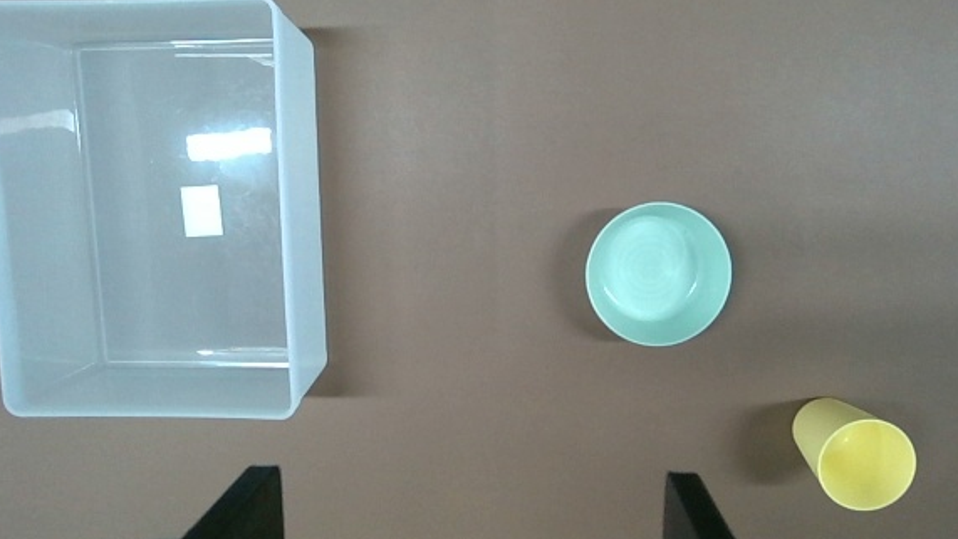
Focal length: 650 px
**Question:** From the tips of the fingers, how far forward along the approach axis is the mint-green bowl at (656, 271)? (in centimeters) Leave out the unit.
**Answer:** 42

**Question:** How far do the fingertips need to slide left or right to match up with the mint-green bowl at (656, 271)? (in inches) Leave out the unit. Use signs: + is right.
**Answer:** +5

